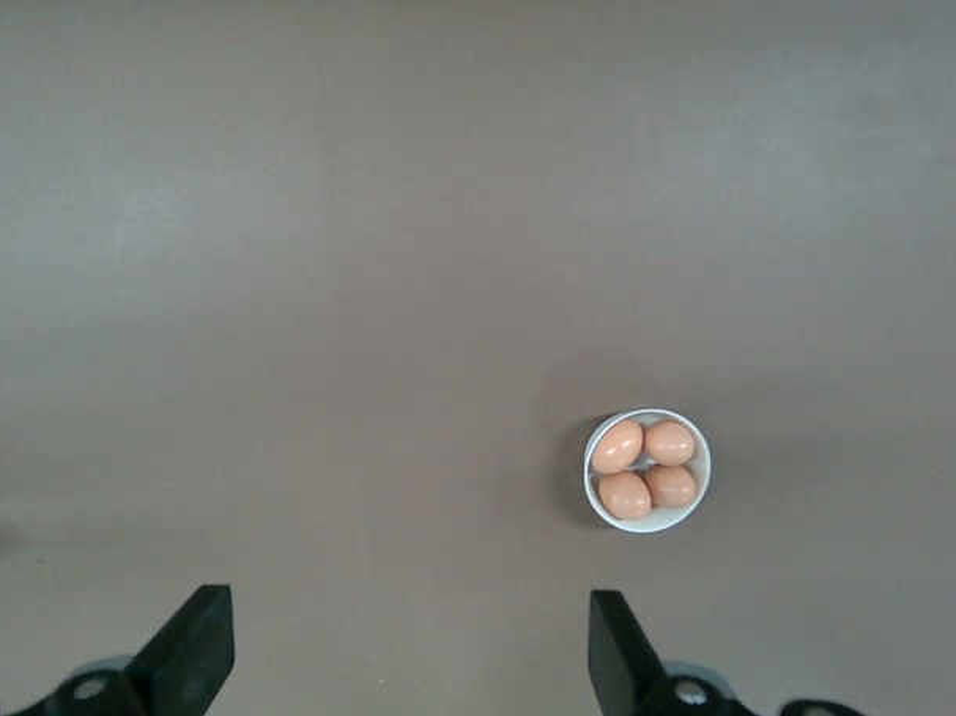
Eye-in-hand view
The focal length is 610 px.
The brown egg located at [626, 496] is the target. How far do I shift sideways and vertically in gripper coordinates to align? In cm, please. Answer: Right: 17.0 cm, down: 9.2 cm.
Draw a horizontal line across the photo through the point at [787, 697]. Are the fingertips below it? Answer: No.
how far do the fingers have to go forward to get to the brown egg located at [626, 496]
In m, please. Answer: 0.384 m.
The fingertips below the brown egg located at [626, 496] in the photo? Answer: Yes.
